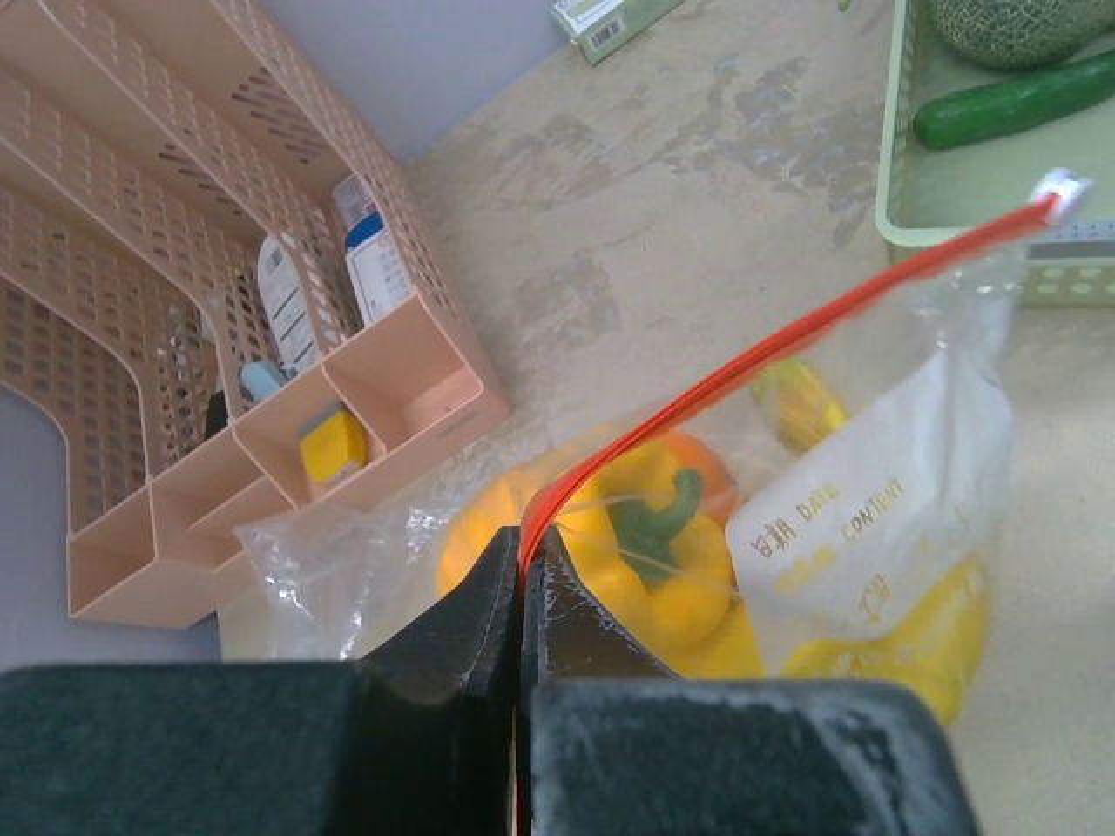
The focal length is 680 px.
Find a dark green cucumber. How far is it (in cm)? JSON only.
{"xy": [1000, 108], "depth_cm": 39.3}
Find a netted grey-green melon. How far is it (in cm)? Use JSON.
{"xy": [997, 33], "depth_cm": 37.3}
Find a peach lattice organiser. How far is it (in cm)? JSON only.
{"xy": [171, 134], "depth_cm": 44.8}
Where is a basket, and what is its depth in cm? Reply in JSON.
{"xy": [931, 199], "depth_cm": 41.3}
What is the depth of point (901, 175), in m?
0.40
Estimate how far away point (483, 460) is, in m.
0.48
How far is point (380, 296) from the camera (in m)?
0.52
